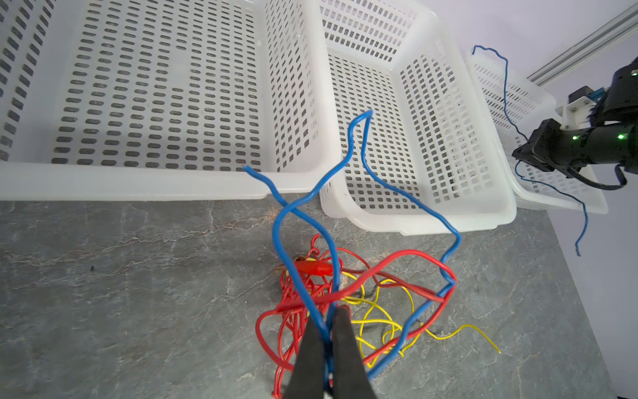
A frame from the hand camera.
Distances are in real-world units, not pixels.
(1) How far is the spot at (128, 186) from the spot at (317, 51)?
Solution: 6.9 inches
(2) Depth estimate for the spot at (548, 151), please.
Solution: 15.8 inches
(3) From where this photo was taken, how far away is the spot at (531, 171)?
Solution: 20.9 inches
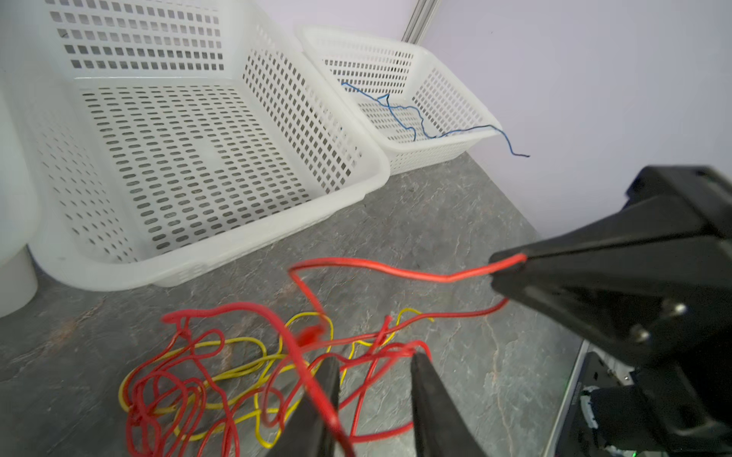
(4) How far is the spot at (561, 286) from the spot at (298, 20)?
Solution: 24.3 inches
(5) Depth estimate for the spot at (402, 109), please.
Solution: 23.3 inches
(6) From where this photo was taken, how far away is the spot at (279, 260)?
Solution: 11.3 inches
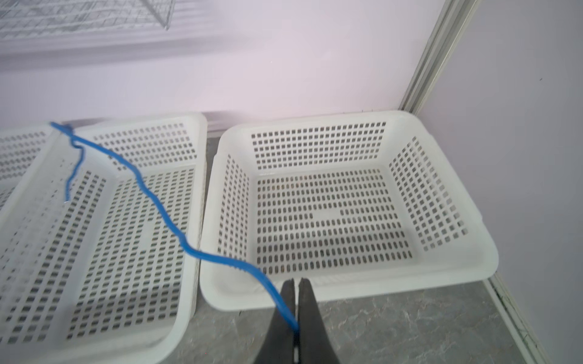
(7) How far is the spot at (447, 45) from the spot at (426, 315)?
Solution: 17.6 inches
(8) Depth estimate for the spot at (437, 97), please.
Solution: 17.6 inches
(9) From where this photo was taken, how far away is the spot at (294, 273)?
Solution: 12.5 inches
